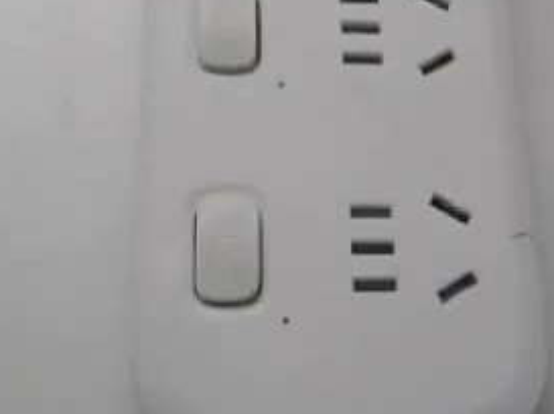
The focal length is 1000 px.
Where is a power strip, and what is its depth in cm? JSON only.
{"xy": [341, 299], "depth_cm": 16.8}
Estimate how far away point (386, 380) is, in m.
0.163
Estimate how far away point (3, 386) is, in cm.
18.1
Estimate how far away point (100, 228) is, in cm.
19.3
